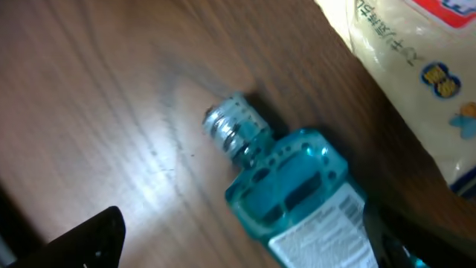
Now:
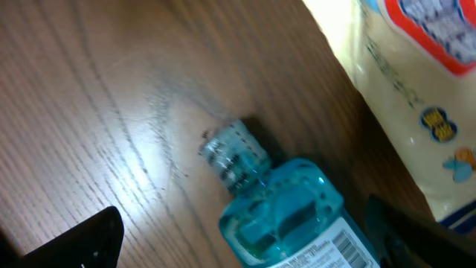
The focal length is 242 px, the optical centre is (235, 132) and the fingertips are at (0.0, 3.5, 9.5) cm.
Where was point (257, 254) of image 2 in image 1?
[265, 224]
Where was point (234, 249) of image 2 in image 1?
[241, 220]
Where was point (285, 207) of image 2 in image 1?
[289, 175]
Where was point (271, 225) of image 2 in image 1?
[276, 194]
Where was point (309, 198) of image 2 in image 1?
[312, 165]
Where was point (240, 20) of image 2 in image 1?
[237, 1]
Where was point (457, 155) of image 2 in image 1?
[463, 111]
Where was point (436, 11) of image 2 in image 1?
out of view
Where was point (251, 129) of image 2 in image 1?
[253, 104]
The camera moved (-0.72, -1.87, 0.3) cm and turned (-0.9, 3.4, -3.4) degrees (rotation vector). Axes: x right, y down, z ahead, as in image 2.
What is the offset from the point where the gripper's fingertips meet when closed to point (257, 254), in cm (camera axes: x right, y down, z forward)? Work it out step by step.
Match in image 1: (265, 224)
Lens distortion: small
Without the rotation = (265, 224) rotated by (0.9, -3.4, 3.4) degrees = (245, 220)
Shift in y = 220 - 254 = -34 px
Pixels from centre = 220 - 132 = 88 px
Depth = (focal length * move down - pixels from centre * move ahead) / shift = (242 * (-1.87) - 88 * 0.3) / (-34) = (-452.54 - 26.4) / (-34) = -478.94 / (-34) = 14.1 cm
Right of the camera = (x - centre x) * depth / focal length = (257 - 235) * 14.1 / 242 = 1.3 cm
Down from the camera = (y - centre y) * depth / focal length = (254 - 132) * 14.1 / 242 = 7.1 cm
From the fingertips = (right, down, depth) - fingertips = (1.3, 7.1, 14.1) - (0.0, 3.5, 9.5) = (1.3, 3.6, 4.6) cm
Between the fingers? no
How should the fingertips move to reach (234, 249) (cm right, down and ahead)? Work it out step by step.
Match in image 1: (241, 220)
Lens distortion: small
Without the rotation = (241, 220) rotated by (0.9, -3.4, 3.4) degrees = (222, 216)
Shift in y = 216 - 249 = -33 px
Pixels from centre = 216 - 132 = 84 px
Depth = (focal length * move down - pixels from centre * move ahead) / shift = (242 * (-1.87) - 84 * 0.3) / (-33) = (-452.54 - 25.2) / (-33) = -477.74 / (-33) = 14.5 cm
Right of the camera = (x - centre x) * depth / focal length = (234 - 235) * 14.5 / 242 = -0.1 cm
Down from the camera = (y - centre y) * depth / focal length = (249 - 132) * 14.5 / 242 = 7.0 cm
From the fingertips = (right, down, depth) - fingertips = (-0.1, 7.0, 14.5) - (0.0, 3.5, 9.5) = (-0.1, 3.5, 5.0) cm
Between the fingers? no
